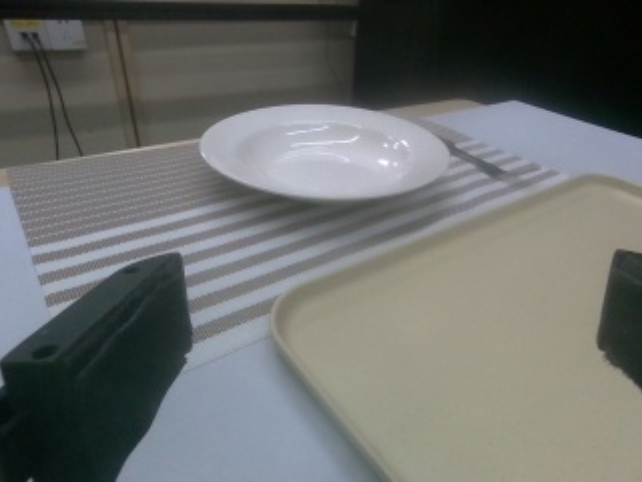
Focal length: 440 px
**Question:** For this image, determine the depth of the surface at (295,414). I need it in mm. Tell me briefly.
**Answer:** Estimated at 195mm.

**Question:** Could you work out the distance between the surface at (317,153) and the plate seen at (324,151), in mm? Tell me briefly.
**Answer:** Somewhere around 7mm.

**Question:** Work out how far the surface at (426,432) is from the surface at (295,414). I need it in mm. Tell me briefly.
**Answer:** About 58mm.

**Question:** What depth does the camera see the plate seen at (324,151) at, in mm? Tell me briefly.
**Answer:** Estimated at 433mm.

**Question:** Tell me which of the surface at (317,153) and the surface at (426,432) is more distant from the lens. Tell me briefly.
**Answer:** The surface at (317,153) is more distant.

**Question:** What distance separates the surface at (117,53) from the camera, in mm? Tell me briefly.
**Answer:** About 1310mm from the camera.

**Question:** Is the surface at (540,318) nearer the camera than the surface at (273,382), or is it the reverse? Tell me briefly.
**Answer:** The surface at (273,382).

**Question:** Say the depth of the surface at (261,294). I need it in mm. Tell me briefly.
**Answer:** I'd say 262mm.

